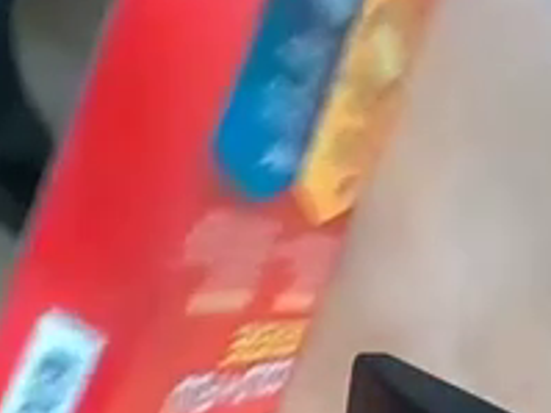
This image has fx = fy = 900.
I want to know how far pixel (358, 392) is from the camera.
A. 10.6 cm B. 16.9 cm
A.
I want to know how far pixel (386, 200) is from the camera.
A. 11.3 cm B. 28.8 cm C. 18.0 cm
C.
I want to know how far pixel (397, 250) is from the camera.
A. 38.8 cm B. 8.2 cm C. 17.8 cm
C.
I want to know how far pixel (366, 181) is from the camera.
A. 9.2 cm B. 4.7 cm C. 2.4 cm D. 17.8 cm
D.
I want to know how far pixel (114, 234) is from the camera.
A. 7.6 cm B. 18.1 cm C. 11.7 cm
C.
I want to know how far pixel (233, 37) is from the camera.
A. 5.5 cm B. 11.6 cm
B.
